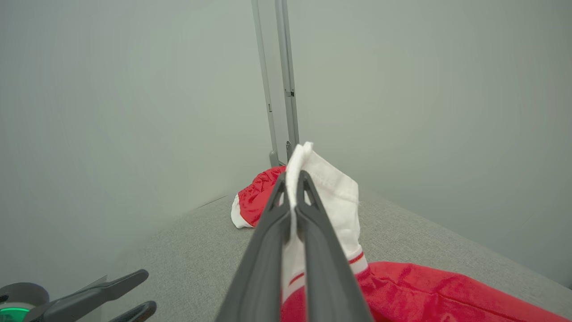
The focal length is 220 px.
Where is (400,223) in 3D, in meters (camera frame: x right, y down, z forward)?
(0.189, 0.105, 0.359)

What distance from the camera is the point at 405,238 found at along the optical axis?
32.8cm

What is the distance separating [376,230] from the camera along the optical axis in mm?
350

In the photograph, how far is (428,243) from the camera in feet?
1.039

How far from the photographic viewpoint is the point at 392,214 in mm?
383

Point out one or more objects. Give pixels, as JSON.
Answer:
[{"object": "white fabric", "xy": [339, 192]}]

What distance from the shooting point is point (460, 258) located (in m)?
0.287

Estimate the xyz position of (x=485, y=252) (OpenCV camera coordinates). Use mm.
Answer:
(276, 128, 292)

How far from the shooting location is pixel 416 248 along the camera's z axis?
12.17 inches

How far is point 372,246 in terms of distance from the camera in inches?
12.64

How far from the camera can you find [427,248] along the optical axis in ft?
1.009
